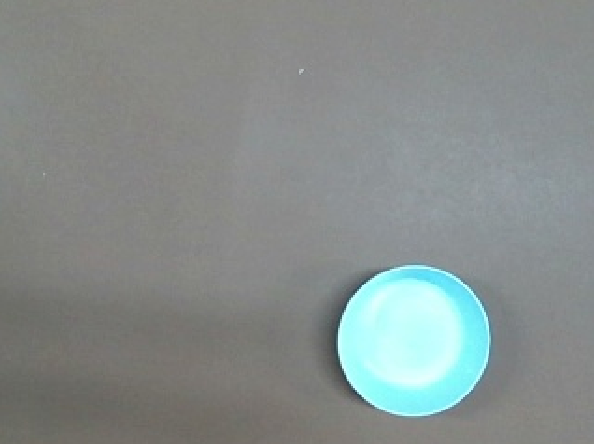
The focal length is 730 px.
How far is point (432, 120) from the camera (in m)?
0.592
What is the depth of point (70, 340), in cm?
61.8
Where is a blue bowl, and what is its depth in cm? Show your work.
Position in the image: (415, 338)
Opposite edges: (339, 340), (490, 340)
Span in the image = 490 - 339 = 151 px
Physical span ≈ 12.2 cm
Depth = focal length × physical span / span in the image = 730 × 12.2 / 151 = 59.0 cm
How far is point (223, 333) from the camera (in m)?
0.616
